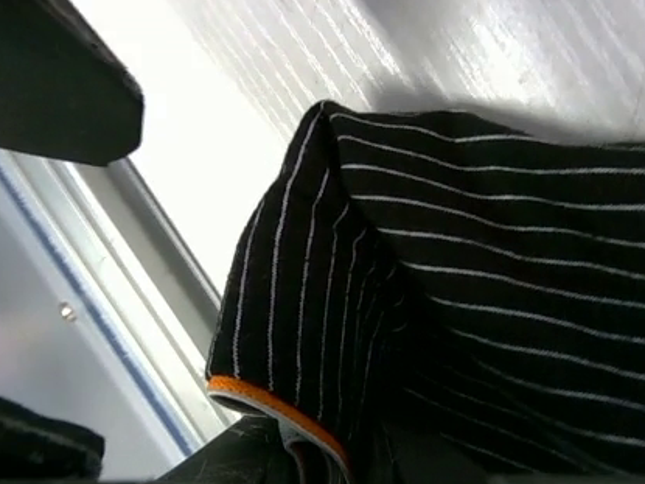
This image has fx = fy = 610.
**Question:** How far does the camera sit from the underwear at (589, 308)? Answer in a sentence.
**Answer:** It's 3.6 inches away.

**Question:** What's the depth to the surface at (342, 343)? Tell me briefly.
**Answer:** About 4.0 inches.

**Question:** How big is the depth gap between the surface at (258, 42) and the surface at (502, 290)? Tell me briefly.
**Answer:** 1.5 inches, approximately.

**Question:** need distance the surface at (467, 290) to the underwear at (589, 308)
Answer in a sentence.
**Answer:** That's roughly 0.7 inches.

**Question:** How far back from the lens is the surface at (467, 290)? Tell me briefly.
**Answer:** Depth: 3.9 inches.

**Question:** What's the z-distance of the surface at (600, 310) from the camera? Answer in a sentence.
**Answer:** It's about 3.5 inches away.

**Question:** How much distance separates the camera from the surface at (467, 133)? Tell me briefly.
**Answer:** Around 4.0 inches.

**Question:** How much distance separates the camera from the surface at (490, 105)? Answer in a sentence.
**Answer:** The surface at (490, 105) sits about 4.0 inches away.

